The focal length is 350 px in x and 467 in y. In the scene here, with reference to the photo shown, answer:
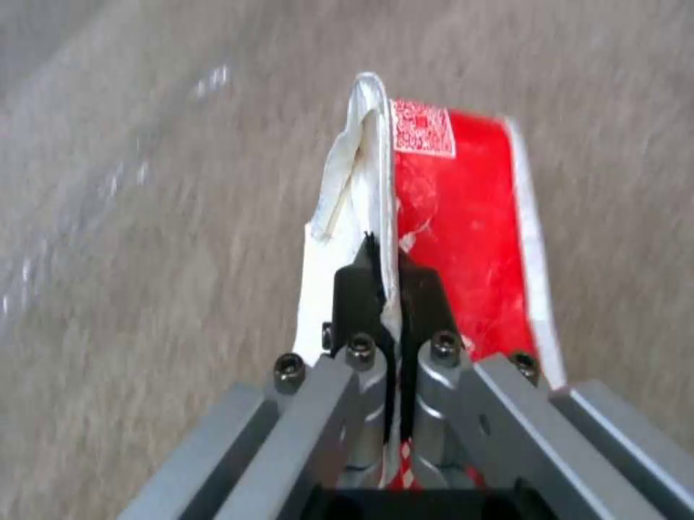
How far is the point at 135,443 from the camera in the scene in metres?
0.177

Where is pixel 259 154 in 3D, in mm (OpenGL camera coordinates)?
(-56, 51, -223)

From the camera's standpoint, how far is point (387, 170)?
12.1 centimetres

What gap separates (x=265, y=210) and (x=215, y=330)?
0.191 feet

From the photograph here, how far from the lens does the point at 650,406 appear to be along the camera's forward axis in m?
0.127

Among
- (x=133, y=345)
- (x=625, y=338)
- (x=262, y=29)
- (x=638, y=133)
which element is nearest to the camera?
(x=625, y=338)

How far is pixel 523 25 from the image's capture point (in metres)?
0.203

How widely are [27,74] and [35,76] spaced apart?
0.012m

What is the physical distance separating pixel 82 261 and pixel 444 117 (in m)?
0.238

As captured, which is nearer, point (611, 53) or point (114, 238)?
point (611, 53)

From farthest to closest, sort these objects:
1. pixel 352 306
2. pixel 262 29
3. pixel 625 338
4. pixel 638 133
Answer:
pixel 262 29
pixel 638 133
pixel 625 338
pixel 352 306

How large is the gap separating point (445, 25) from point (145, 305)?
0.223 metres

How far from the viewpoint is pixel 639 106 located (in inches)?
6.59

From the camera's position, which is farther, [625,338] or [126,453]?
[126,453]

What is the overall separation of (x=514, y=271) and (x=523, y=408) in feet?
0.260

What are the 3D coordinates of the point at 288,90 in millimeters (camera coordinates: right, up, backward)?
(-40, 86, -236)

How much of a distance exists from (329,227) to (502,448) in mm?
120

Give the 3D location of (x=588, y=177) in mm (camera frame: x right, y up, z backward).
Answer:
(112, 29, -162)

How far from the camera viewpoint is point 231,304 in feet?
0.625

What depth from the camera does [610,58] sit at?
181 millimetres

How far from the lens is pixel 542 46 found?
0.195 m

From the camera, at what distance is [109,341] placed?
0.668ft
